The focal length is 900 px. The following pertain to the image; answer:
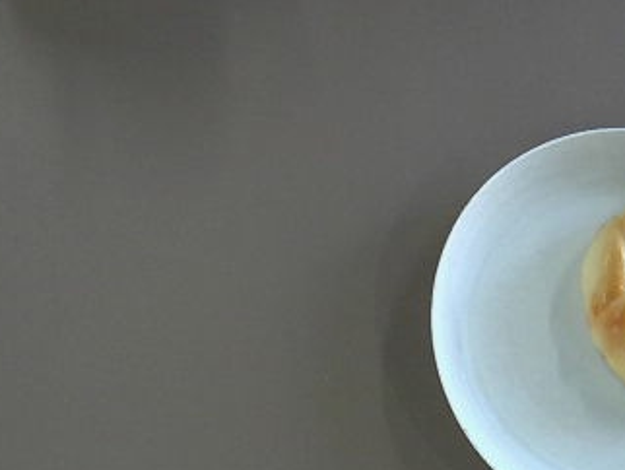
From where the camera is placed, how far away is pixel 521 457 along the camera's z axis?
427 millimetres

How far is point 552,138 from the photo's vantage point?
477 millimetres

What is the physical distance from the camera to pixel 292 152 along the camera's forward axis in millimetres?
471

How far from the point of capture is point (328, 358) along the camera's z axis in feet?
1.457

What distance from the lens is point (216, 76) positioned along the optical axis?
0.481 meters

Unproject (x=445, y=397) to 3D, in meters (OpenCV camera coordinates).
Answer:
(0.066, 0.080, 0.440)

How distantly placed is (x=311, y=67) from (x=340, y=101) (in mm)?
25

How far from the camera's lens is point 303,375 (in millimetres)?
442

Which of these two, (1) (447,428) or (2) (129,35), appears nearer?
(1) (447,428)

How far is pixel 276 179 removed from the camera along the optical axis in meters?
0.467

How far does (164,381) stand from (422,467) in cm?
13.2

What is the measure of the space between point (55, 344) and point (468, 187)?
0.222 meters

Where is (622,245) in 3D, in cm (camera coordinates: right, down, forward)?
(15.1, 0.5, 43.6)

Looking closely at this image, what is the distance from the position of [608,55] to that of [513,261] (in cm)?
12.9

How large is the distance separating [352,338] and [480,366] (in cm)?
6.5

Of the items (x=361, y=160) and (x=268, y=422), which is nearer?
(x=268, y=422)

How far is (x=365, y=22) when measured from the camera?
1.610ft

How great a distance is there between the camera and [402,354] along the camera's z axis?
0.445 m

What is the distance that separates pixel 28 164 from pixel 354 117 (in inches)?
6.62

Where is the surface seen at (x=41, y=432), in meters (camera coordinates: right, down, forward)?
(-0.130, 0.095, 0.432)

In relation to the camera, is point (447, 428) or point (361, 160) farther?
point (361, 160)
